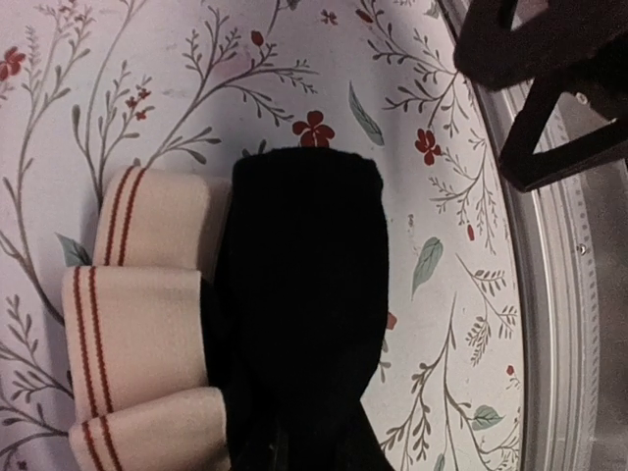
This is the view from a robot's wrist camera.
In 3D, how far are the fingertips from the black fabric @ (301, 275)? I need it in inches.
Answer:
Around 1.8 inches
